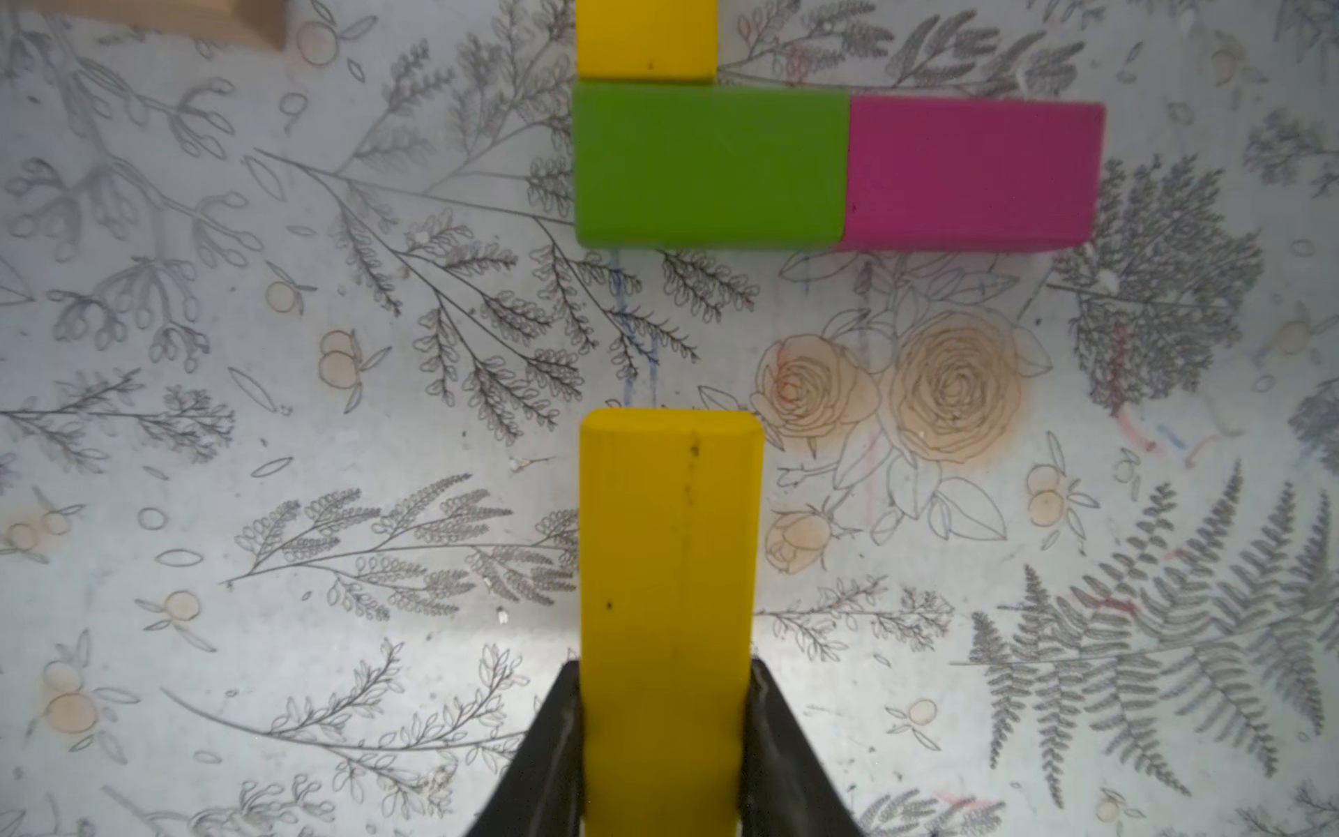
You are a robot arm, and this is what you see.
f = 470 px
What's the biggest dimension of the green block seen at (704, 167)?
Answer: around 6.0 centimetres
